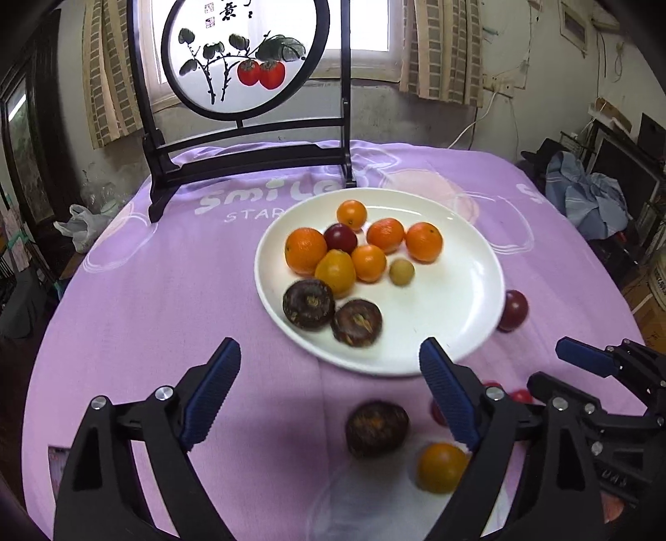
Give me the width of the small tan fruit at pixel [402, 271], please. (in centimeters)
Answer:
About 2.6 cm.
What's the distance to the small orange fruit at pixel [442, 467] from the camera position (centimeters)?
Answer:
About 11.6 cm.
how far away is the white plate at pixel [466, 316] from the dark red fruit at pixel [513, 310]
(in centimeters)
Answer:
About 4.9 cm.
